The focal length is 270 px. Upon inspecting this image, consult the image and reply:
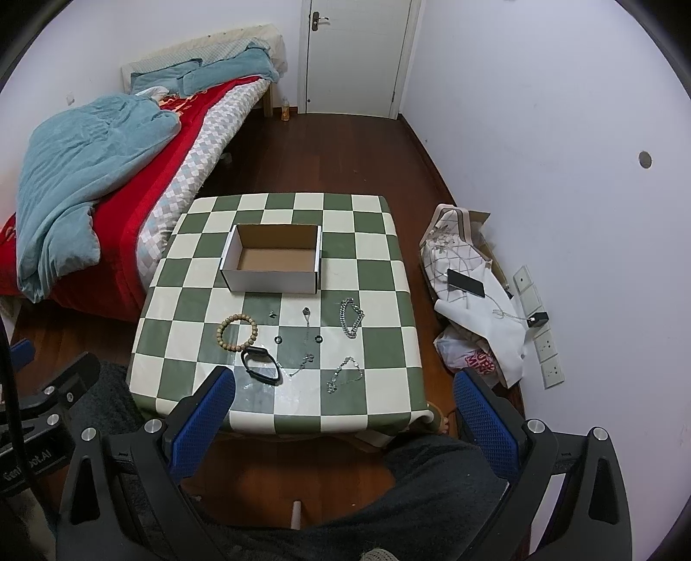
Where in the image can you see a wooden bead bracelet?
(236,331)

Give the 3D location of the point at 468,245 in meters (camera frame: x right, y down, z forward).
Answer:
(0.512, -0.197, 1.005)

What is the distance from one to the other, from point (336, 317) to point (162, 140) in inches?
37.87

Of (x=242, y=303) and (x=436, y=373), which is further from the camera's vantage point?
(x=436, y=373)

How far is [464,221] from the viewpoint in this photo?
94.9 centimetres

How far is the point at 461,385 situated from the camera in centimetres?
9.9

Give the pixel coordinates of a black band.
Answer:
[260,366]

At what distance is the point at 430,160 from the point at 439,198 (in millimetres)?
370

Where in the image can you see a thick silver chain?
(352,323)

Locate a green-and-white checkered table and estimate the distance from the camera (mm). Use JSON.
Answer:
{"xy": [380, 397], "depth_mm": 427}

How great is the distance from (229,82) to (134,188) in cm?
134.2

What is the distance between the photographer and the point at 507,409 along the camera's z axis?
7.3 centimetres

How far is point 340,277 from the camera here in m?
0.552

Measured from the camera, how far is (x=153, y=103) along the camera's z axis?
0.724 m

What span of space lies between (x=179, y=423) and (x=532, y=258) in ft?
3.408

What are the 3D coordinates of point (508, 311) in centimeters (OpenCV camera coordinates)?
(56.5, 6.3, 79.3)

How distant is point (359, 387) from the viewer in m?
0.434

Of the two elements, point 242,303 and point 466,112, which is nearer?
point 242,303

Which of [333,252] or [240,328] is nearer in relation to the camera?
[240,328]

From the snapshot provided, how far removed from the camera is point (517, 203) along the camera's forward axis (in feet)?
2.739

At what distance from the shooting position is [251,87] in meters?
1.270

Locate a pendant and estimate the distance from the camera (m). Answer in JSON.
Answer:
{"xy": [305, 312], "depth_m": 0.500}
